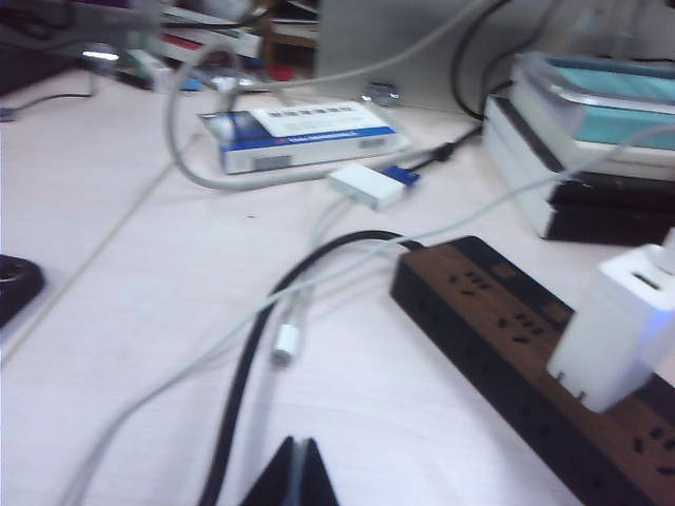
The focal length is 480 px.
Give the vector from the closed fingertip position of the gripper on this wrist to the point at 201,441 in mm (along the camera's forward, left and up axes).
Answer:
(133, 59, -51)

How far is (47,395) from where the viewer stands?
9.44 inches

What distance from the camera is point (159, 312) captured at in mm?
293

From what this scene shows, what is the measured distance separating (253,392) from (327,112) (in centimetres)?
36.7

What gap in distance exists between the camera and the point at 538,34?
1.869 feet

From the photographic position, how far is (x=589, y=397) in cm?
22.6

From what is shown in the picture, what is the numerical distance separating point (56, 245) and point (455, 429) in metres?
0.29

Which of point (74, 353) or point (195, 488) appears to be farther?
point (74, 353)

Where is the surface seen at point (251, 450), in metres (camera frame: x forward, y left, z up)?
(0.227, 0.045, -0.093)

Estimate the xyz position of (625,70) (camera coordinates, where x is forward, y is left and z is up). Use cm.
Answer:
(50.2, -29.2, 19.3)

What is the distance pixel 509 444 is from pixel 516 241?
0.654 ft

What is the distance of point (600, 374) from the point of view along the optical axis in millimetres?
218

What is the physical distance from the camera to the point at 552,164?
41.3cm

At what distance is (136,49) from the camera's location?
0.64 meters

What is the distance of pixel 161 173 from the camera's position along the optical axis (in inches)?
17.05

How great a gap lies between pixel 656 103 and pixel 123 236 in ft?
1.44

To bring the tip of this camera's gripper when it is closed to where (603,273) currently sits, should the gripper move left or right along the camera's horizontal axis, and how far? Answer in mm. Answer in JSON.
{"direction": "right", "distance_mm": 119}

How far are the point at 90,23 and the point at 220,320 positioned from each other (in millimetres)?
529

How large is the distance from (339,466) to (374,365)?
65 mm

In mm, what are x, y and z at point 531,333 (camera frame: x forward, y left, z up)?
(267, -103, -44)

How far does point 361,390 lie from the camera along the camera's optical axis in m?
0.26

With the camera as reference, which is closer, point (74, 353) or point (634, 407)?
point (634, 407)

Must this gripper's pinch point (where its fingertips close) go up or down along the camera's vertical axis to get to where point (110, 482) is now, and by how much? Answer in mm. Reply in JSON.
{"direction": "down", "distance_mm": 61}

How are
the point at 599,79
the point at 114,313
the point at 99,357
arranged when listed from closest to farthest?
the point at 99,357
the point at 114,313
the point at 599,79

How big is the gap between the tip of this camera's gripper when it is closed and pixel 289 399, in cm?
16.3

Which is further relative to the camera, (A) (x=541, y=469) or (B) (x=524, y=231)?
(B) (x=524, y=231)

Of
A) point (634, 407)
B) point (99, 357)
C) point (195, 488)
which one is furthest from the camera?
point (99, 357)
